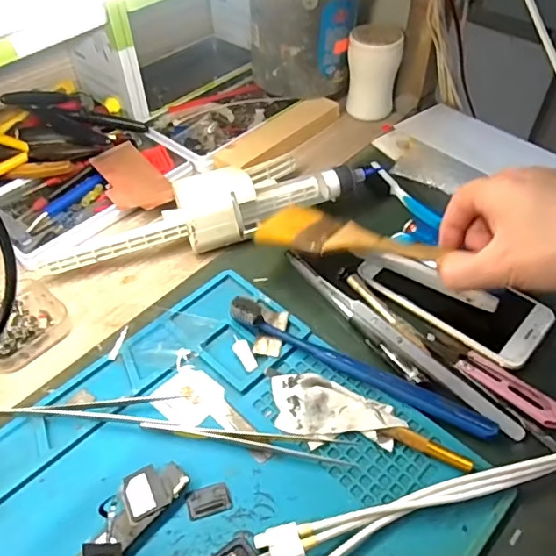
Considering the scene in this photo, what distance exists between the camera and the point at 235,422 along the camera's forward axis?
1.080 feet

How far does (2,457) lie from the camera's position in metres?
0.313

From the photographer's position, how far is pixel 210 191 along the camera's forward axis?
40.9 centimetres

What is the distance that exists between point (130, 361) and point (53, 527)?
107 mm

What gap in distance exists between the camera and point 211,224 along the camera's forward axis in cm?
41.2

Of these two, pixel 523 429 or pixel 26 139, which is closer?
pixel 523 429

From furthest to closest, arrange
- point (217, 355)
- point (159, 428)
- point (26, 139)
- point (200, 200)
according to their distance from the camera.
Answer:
point (26, 139), point (200, 200), point (217, 355), point (159, 428)

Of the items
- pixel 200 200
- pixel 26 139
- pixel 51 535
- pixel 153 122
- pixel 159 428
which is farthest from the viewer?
pixel 153 122

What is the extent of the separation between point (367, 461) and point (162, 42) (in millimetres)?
578

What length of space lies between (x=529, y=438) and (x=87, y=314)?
12.39 inches

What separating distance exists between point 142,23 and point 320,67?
26.0 cm

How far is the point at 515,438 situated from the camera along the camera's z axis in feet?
1.061

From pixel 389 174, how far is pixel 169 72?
366 millimetres

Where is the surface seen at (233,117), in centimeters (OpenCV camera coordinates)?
(-4.7, -16.9, 55.7)

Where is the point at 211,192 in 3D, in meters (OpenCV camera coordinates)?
(-0.051, -0.066, 0.409)

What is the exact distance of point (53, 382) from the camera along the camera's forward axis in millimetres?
351

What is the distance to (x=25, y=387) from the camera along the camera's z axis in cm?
35.0

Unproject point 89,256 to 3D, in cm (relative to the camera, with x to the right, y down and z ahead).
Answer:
(-14.5, -1.7, 40.8)

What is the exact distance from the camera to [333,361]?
0.359m

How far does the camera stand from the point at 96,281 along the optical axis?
419 mm

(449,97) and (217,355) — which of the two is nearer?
(217,355)

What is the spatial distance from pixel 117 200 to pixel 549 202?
0.336 meters

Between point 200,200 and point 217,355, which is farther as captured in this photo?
point 200,200
